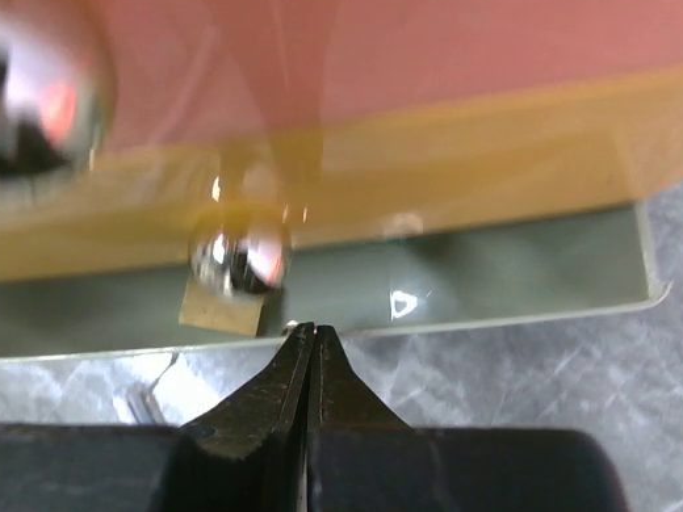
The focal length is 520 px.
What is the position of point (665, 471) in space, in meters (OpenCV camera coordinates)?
(0.141, 0.094, 0.221)

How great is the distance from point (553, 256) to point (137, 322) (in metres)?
0.163

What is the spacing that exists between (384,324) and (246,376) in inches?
2.83

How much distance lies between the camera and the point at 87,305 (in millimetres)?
194

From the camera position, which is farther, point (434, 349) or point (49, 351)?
point (434, 349)

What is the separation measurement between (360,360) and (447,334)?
0.042m

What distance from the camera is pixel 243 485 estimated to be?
0.045 m

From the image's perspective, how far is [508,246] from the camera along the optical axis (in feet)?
0.694

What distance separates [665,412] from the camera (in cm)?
22.4

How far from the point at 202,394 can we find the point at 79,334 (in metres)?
0.075

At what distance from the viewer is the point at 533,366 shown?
9.20 inches

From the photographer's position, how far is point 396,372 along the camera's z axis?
0.240 meters

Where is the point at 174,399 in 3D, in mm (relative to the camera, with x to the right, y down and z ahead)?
(-83, 71, 251)

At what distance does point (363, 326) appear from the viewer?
23.8cm

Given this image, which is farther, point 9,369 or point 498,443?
point 9,369

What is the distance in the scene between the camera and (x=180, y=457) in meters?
0.034

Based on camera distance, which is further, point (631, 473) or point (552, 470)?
point (631, 473)
